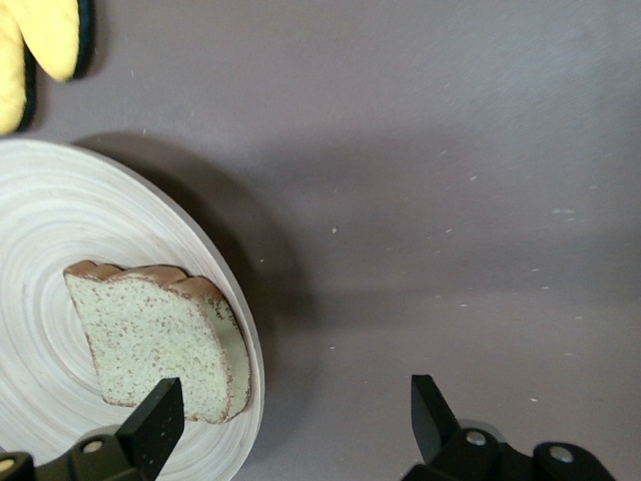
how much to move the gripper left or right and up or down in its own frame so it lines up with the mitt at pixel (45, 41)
left 0.170 m, then up 0.180 m
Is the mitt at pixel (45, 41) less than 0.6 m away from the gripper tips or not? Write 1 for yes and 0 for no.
1
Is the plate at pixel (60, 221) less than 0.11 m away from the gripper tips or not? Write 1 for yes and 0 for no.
0
